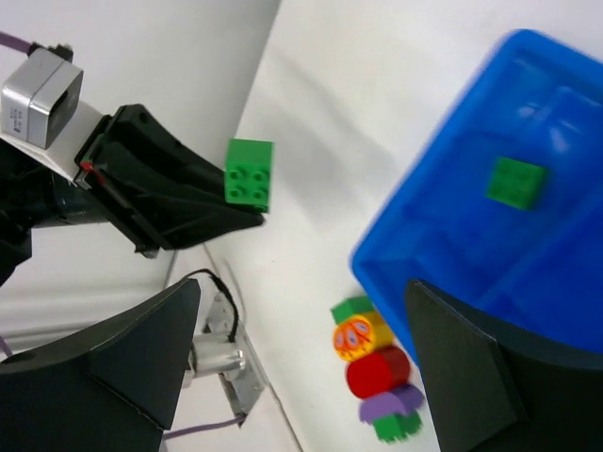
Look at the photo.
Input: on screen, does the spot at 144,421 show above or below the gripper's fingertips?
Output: below
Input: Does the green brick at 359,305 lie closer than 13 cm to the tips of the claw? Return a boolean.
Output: false
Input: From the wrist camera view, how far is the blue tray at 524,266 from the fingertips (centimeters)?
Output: approximately 15.8 cm
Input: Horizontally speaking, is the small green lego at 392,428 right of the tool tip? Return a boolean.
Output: true
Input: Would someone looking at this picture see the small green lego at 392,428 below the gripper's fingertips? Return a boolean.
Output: true
